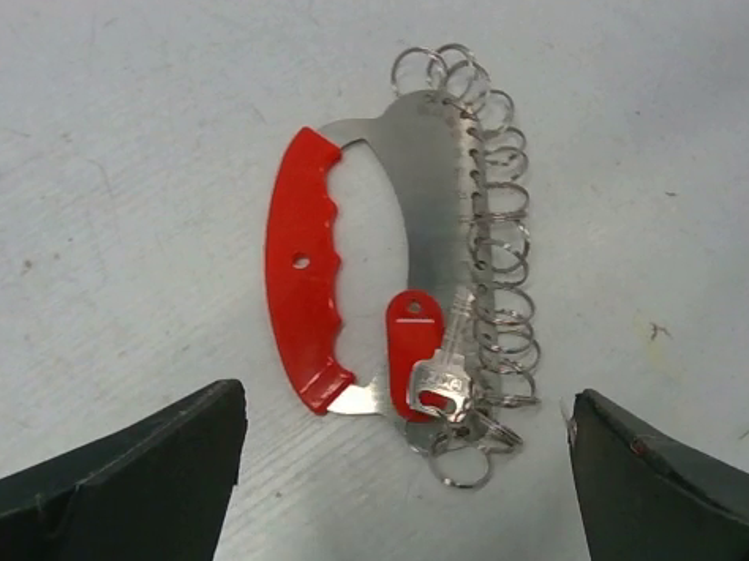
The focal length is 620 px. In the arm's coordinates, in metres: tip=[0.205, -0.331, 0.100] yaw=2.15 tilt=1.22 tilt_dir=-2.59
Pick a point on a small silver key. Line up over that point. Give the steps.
Small silver key: at (444, 376)
Spot straight below the gripper: (400, 448)
Gap right in the image ~ 0.016 m
Gap up in the image ~ 0.026 m
Image right, in the arm's axes = (cos(yaw), sin(yaw)) = (cos(2.15), sin(2.15)) = (-0.547, 0.837)
Image up, in the arm's axes = (-sin(yaw), cos(yaw)) = (-0.837, -0.547)
Move = gap right * image right + gap up * image up = 0.016 * (-0.547, 0.837) + 0.026 * (-0.837, -0.547) = (-0.031, -0.001) m
New position = tip + move = (0.205, -0.331) + (-0.031, -0.001) = (0.174, -0.332) m
Length of the move = sqrt((-0.031)**2 + (-0.001)**2) = 0.031 m
Lined up before the move (within 0.02 m)? 0.031 >= 0.02, so no
